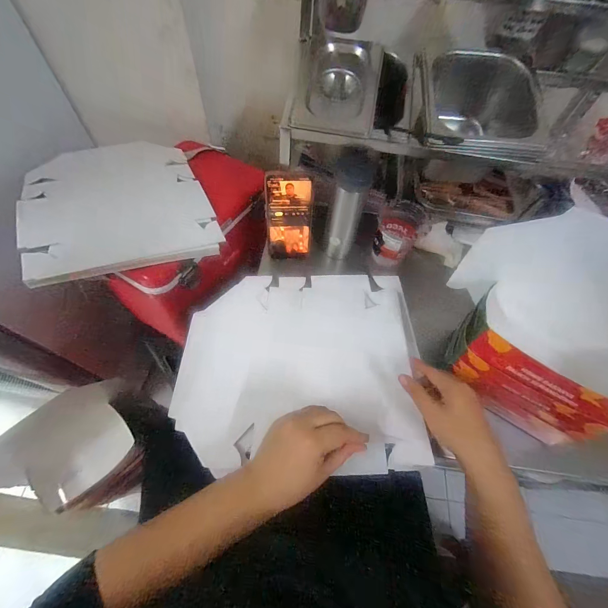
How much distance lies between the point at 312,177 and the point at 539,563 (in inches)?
20.90

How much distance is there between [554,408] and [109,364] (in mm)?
1051

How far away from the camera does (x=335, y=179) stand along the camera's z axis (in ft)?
1.501

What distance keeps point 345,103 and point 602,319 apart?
0.441m

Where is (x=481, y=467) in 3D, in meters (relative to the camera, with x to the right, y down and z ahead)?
(0.195, 0.179, 0.330)

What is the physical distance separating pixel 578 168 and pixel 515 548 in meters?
0.734

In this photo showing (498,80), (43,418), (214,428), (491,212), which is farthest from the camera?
(43,418)

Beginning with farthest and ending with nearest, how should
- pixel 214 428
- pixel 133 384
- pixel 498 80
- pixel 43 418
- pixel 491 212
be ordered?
pixel 133 384, pixel 43 418, pixel 491 212, pixel 498 80, pixel 214 428

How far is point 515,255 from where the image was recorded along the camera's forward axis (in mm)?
412

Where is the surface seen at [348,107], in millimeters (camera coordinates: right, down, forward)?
(62, -274, 421)

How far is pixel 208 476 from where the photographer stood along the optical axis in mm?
385

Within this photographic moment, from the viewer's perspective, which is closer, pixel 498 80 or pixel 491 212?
pixel 498 80

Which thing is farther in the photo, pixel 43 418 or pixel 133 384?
pixel 133 384

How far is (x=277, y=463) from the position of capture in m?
0.318

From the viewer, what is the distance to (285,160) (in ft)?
1.468

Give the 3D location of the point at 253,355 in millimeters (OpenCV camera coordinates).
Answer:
(-79, 80, 473)

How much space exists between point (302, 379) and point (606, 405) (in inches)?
13.91

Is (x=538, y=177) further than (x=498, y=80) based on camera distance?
Yes

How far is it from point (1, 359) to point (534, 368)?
5.106 ft

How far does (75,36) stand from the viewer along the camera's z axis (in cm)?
58.0

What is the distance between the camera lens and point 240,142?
79.4 centimetres

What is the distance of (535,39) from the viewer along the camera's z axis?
0.465 metres

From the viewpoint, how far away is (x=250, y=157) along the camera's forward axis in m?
0.822
